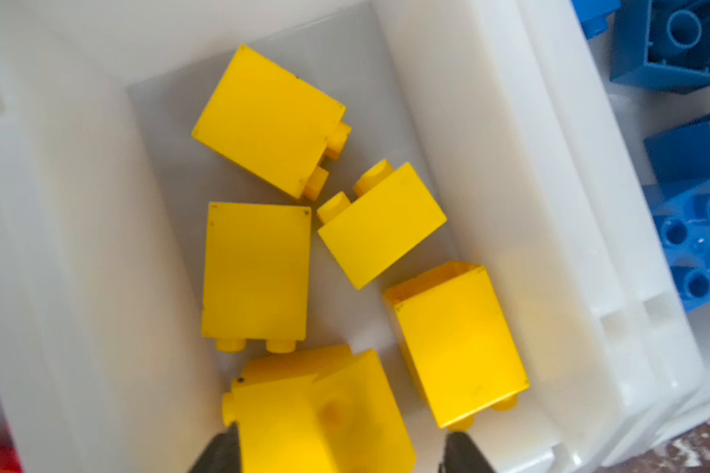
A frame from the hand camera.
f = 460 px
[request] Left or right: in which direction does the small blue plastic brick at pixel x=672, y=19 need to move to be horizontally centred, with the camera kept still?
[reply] left
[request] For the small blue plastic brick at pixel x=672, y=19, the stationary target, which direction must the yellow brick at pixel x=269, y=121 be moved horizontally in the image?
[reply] right
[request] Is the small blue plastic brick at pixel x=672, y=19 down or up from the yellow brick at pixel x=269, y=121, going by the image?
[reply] up
